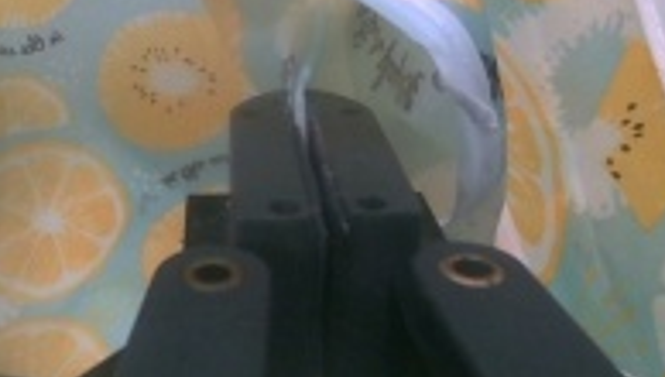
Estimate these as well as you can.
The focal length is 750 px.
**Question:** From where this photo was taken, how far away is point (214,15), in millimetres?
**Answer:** 148 mm.

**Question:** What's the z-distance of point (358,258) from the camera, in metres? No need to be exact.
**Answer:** 0.08 m.

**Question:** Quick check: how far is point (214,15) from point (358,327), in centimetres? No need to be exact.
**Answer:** 9 cm.

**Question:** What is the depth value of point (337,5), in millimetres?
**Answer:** 124 mm.

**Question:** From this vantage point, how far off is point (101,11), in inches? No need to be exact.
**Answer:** 6 in.

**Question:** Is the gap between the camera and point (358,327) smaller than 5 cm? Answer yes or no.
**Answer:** No.

